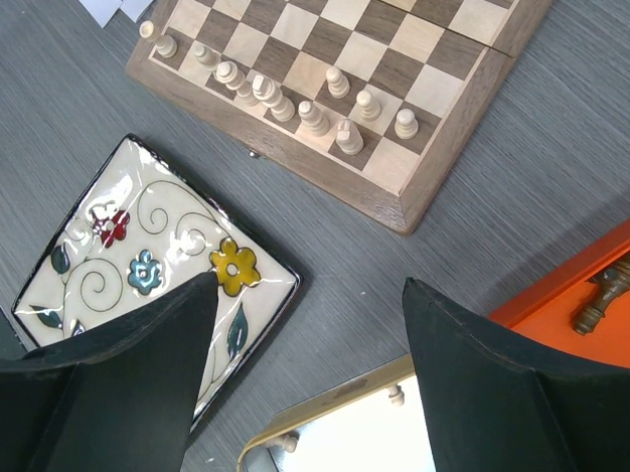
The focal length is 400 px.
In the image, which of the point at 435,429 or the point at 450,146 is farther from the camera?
the point at 450,146

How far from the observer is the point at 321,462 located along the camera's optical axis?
30.5 centimetres

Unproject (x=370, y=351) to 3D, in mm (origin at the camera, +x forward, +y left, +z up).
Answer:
(304, -43, -89)

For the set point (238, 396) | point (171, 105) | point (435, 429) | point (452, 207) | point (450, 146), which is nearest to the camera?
point (435, 429)

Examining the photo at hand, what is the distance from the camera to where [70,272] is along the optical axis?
0.363 meters

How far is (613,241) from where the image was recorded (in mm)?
239

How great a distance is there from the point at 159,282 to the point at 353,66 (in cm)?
23.9

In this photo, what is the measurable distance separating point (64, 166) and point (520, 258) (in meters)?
0.420

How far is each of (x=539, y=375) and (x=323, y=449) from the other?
0.937 feet

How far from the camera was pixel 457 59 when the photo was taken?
0.276 meters

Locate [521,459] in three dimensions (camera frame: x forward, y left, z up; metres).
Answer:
(0.069, -0.036, -0.039)

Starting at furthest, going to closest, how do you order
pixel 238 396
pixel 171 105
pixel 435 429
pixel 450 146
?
pixel 171 105 → pixel 238 396 → pixel 450 146 → pixel 435 429

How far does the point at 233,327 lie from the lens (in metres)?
0.316

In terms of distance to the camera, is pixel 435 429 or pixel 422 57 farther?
pixel 422 57

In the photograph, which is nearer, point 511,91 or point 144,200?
point 511,91

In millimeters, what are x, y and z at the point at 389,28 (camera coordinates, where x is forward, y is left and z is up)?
(290, -56, 154)

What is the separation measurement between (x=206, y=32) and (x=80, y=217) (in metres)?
0.200

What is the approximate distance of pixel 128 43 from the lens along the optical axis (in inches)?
14.92

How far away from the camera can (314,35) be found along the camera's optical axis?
12.00 inches

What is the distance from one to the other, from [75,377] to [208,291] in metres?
0.076

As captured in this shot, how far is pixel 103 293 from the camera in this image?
35.5 cm

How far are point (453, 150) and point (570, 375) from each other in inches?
9.46

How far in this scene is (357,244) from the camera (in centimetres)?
31.2
